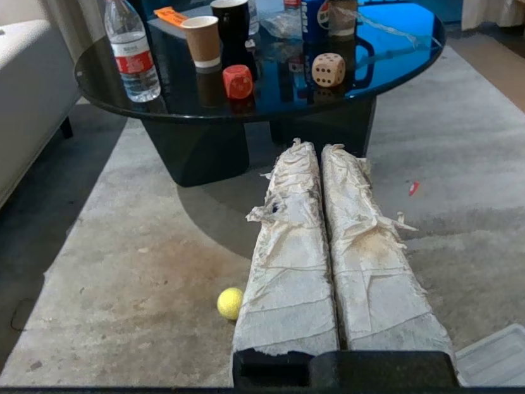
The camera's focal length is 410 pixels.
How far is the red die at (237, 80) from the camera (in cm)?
73.6
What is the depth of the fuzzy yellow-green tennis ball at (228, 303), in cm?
86.1
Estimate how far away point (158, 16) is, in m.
1.273
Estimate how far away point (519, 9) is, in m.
1.970
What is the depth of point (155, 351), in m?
0.851
